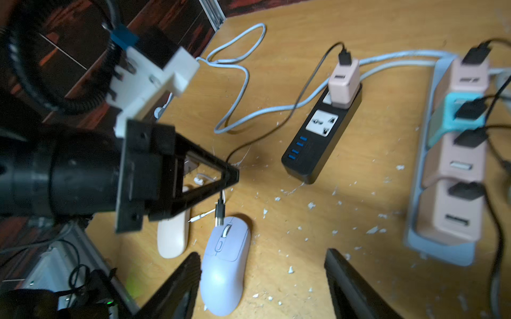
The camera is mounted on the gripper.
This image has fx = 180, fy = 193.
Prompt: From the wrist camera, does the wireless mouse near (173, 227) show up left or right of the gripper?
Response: My answer: left.

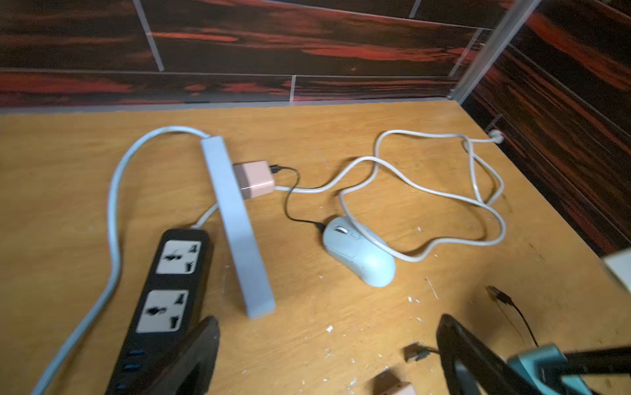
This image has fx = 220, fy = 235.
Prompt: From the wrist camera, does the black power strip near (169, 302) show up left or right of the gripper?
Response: My answer: left.

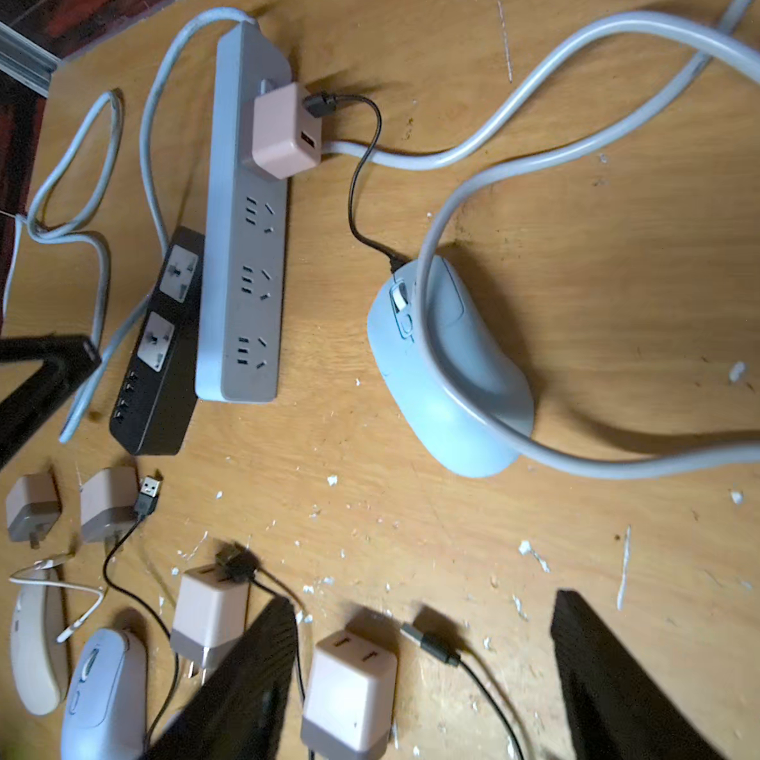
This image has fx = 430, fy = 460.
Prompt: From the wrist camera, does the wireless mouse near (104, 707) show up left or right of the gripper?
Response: My answer: left.

